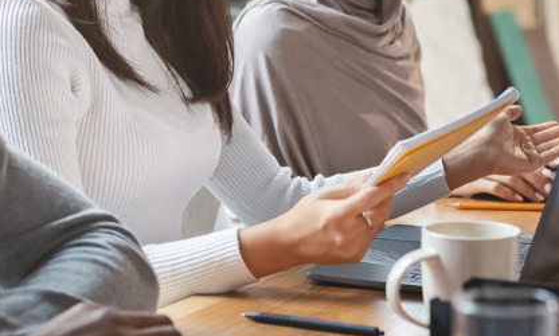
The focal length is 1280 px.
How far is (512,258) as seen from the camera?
117 cm

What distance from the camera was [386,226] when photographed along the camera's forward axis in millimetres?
1712

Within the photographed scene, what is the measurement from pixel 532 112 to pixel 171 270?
9.61ft

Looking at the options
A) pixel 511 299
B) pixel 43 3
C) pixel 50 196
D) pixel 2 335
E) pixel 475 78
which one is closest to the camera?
pixel 511 299

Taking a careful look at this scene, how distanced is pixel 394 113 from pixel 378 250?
0.80 m

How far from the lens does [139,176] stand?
170 cm

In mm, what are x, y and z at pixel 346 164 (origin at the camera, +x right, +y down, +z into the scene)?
(116, -6, 2230)

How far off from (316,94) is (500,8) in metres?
2.15

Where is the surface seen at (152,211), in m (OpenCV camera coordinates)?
(-0.17, 0.06, 1.75)

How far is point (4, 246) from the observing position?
124cm

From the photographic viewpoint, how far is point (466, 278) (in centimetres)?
115

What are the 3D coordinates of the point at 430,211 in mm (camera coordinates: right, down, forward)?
(216, 62, 1827)

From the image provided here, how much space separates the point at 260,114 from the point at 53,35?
2.15ft

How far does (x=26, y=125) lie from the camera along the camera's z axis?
1.51 metres

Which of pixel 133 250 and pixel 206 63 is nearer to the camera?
pixel 133 250

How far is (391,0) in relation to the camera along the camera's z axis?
7.89 feet

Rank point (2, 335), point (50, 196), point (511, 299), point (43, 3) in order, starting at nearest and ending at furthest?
1. point (511, 299)
2. point (2, 335)
3. point (50, 196)
4. point (43, 3)

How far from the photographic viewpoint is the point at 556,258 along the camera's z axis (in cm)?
140

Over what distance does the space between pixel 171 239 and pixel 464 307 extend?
1071 mm

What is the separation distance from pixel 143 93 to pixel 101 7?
0.42ft

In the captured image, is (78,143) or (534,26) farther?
(534,26)

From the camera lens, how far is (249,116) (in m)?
2.17
